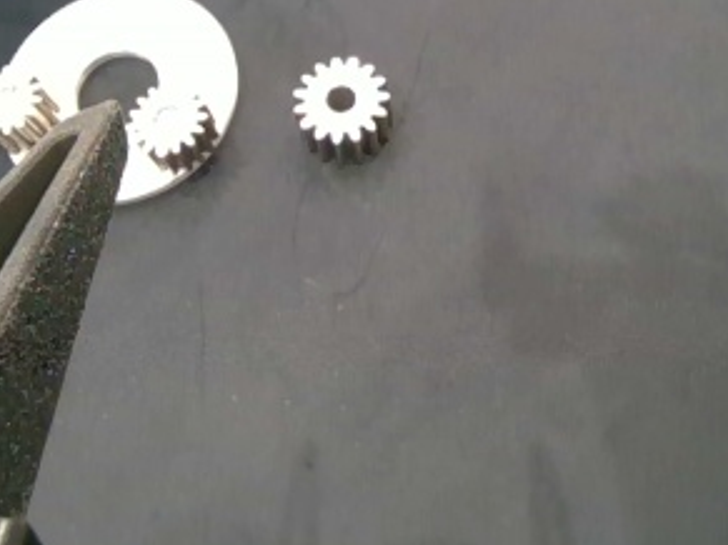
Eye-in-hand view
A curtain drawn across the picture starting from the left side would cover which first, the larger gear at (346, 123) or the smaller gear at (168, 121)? The smaller gear
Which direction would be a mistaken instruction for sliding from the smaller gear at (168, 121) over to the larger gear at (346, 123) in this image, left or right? Left
